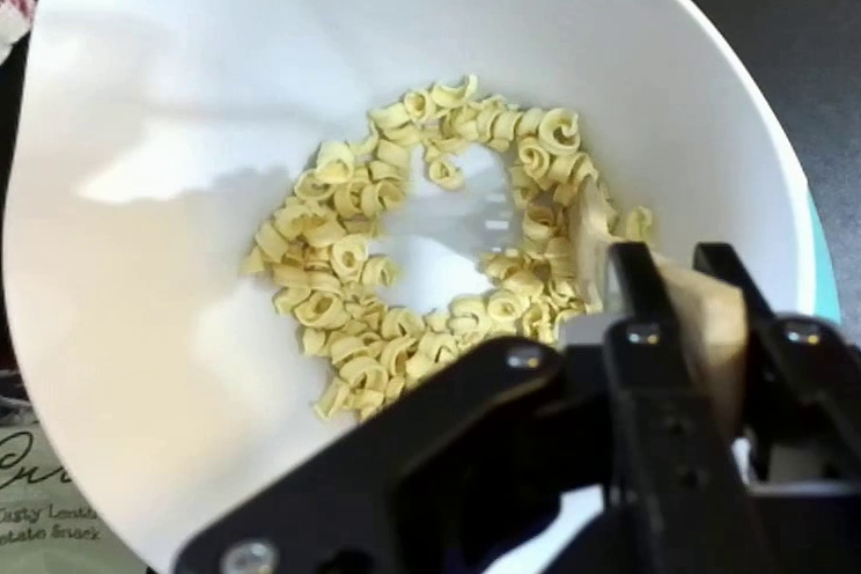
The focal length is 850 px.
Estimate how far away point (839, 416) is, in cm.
10.0
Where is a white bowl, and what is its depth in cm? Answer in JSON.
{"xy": [250, 17], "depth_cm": 34.8}
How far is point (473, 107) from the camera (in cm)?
41.5
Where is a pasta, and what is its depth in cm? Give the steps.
Pixel: (384, 344)
Opposite edges: (272, 302), (596, 170)
Size in the image = sqrt((596 - 272)**2 + (302 - 170)**2) = 350 px
Physical size ~ 17.0 cm
Distance from the camera = focal length * physical size / size in the image = 850 * 17.0 / 350 = 41.3 cm
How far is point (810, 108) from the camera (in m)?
0.459
